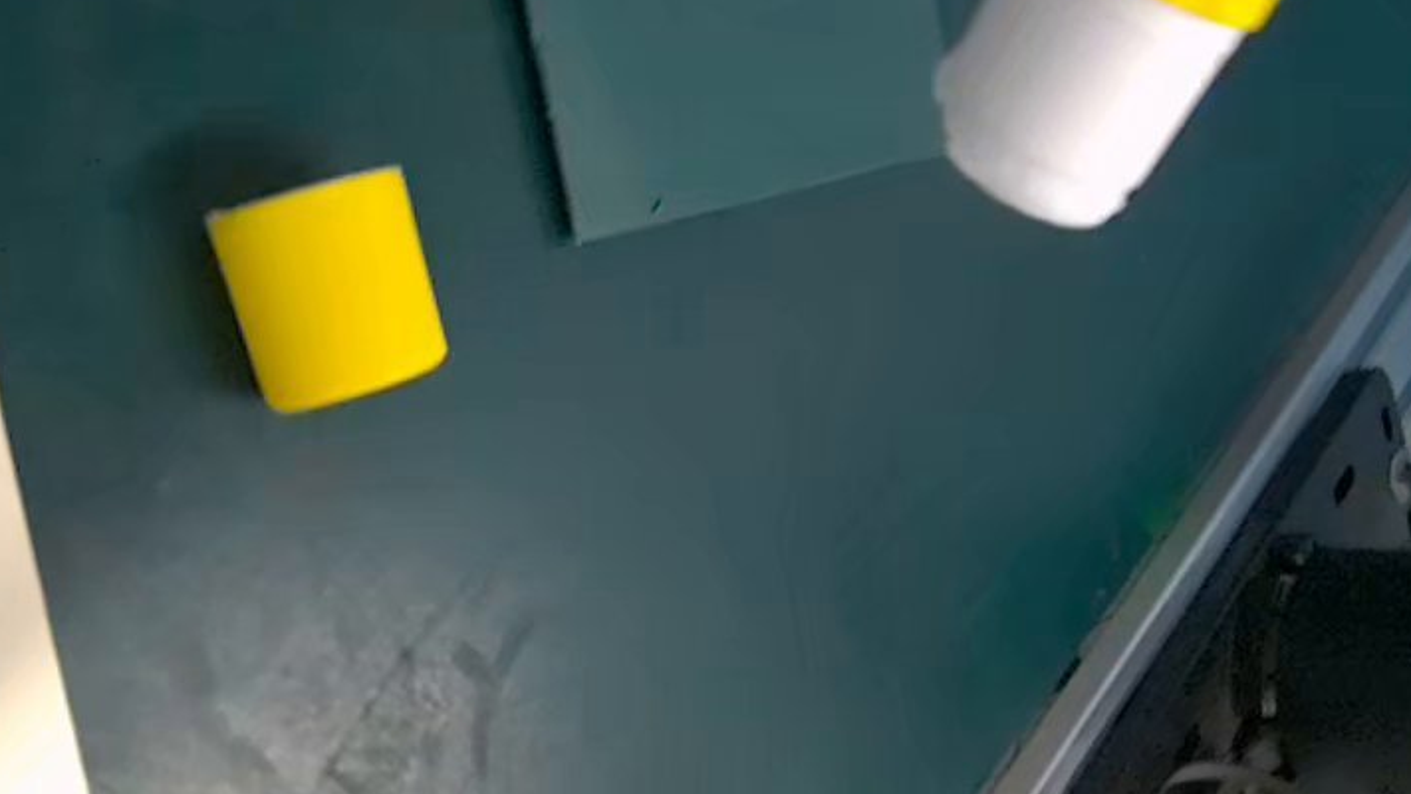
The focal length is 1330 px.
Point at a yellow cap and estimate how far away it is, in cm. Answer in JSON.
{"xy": [320, 253], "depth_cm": 16.7}
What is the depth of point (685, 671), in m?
0.229
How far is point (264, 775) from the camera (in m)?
0.181
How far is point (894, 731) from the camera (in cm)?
26.5
